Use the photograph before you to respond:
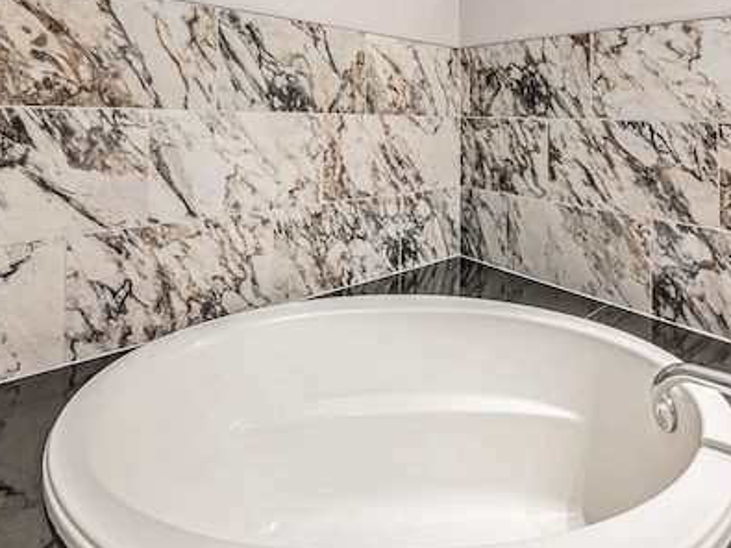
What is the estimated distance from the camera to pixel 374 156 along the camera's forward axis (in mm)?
1974

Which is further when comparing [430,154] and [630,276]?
[430,154]

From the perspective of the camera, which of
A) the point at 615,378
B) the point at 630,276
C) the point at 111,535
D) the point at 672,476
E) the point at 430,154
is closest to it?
the point at 111,535

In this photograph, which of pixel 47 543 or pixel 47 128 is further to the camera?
pixel 47 128

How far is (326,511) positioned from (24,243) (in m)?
0.91

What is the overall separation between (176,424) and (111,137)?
2.10ft

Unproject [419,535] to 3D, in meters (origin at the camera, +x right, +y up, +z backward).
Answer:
(0.13, -0.62, -1.49)

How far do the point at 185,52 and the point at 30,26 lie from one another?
13.2 inches

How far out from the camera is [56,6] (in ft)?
4.28

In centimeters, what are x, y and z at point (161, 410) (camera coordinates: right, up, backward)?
(-42, -28, -133)

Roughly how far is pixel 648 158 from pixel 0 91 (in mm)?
1509

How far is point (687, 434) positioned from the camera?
106 centimetres

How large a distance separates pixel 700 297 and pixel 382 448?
892 millimetres

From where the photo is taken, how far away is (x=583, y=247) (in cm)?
184

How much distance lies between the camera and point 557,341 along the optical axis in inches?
59.4

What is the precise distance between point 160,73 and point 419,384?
1.00 metres

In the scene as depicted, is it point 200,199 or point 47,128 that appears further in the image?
point 200,199

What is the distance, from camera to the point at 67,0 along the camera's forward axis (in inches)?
51.8

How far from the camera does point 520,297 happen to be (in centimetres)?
185

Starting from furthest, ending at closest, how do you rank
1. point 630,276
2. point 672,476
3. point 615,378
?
point 630,276 > point 615,378 > point 672,476

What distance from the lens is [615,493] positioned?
1339mm

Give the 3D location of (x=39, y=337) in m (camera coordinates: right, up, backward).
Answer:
(-0.67, -0.13, -1.34)

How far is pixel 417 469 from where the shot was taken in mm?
1596
